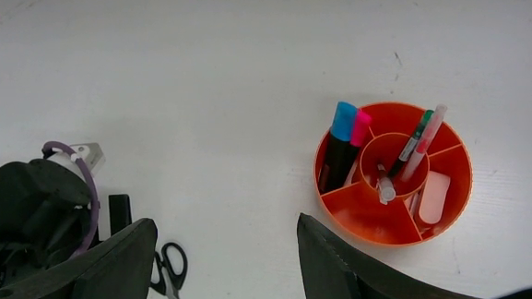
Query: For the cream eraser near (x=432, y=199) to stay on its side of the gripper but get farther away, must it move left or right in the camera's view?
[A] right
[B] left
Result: [A]
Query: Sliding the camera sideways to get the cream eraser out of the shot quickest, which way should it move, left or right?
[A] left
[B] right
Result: [A]
